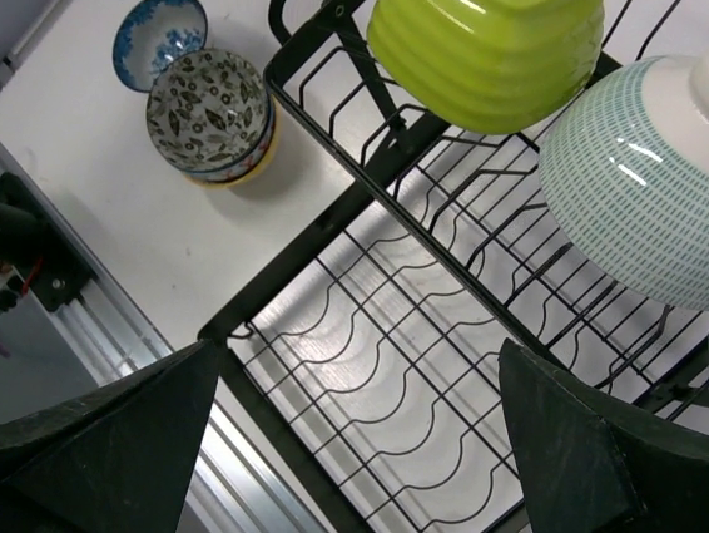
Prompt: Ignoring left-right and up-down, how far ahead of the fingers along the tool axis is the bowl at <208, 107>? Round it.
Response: ~15 in.

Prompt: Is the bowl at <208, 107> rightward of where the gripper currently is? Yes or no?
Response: No.

